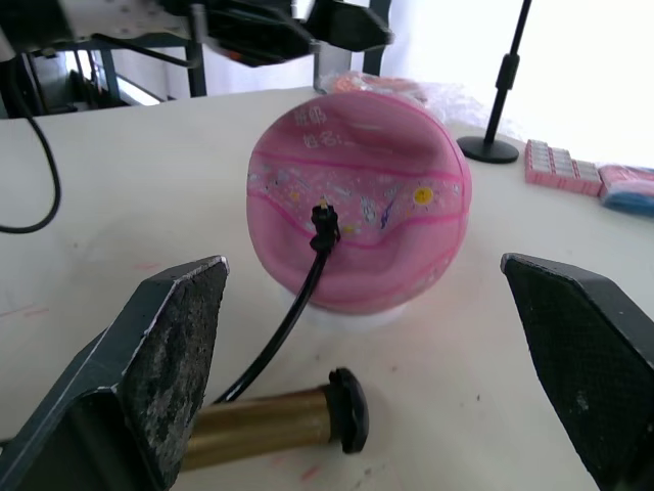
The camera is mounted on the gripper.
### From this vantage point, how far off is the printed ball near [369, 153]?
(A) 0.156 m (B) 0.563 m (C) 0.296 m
(C)

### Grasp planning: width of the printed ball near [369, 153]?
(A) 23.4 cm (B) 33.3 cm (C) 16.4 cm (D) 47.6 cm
(C)

